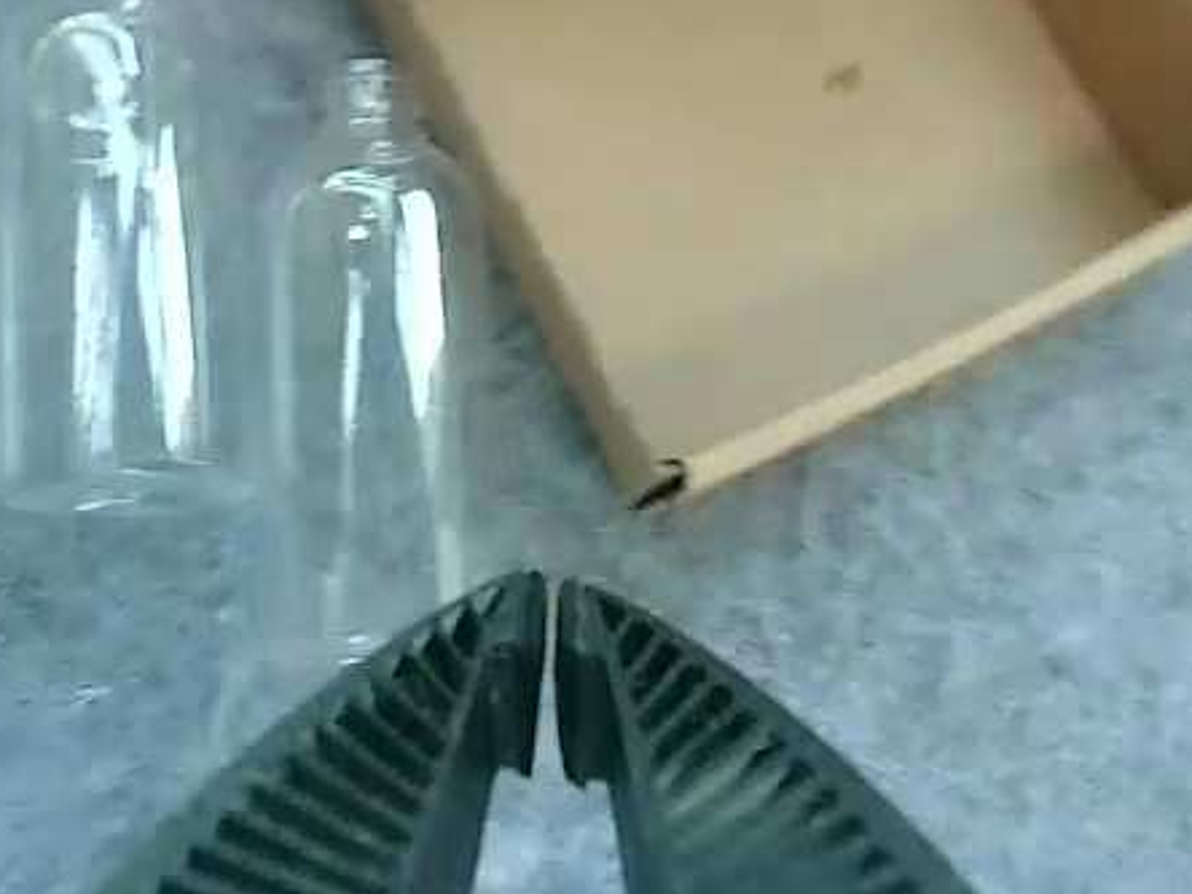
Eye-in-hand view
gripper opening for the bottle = 4.2cm.
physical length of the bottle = 11.8cm.
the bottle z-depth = 24.0cm.
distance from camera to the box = 27.2cm.
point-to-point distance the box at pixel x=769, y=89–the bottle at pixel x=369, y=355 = 10.7cm.
